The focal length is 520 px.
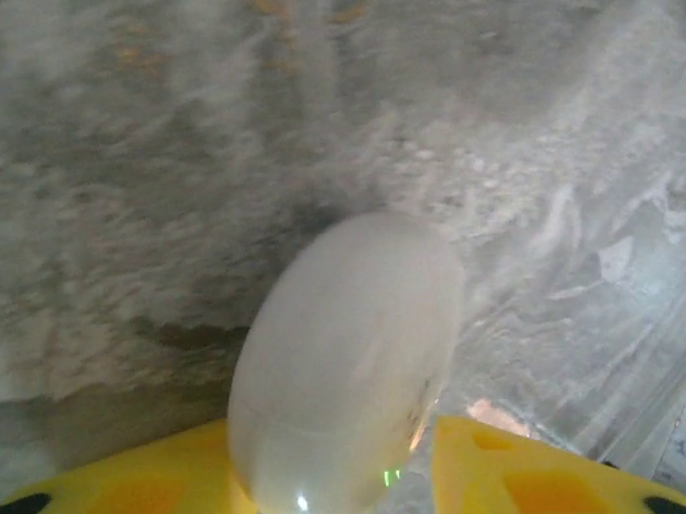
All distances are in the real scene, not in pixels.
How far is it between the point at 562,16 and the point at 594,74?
0.084ft

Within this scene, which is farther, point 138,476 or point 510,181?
point 510,181

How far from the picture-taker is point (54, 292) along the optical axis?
61 millimetres

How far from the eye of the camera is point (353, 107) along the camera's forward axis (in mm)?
80

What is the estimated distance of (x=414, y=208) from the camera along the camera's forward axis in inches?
3.95

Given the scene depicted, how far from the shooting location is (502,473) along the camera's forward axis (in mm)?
67

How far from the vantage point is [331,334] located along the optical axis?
6.1 cm

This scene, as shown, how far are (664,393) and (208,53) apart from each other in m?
0.48

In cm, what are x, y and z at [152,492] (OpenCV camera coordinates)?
(-2.4, 3.0, 6.5)

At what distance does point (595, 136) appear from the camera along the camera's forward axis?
0.464 ft

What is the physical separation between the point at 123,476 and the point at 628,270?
8.21 inches

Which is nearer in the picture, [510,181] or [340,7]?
[340,7]

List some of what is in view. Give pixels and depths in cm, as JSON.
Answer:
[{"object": "white oval case", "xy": [345, 369], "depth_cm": 6.0}]

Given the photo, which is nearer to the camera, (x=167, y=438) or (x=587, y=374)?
(x=167, y=438)

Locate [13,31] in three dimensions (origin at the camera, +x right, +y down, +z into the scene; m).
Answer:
(-0.031, -0.021, 0.048)

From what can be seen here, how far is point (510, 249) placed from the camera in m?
0.14

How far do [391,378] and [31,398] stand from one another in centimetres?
4.5

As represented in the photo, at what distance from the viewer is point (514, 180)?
0.399ft
